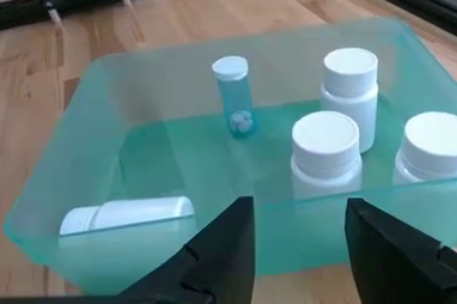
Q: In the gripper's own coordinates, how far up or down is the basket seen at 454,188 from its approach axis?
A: down by 2.4 centimeters
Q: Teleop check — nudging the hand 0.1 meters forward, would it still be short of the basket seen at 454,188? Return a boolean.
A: false
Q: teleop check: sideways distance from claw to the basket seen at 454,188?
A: right by 7.4 centimeters
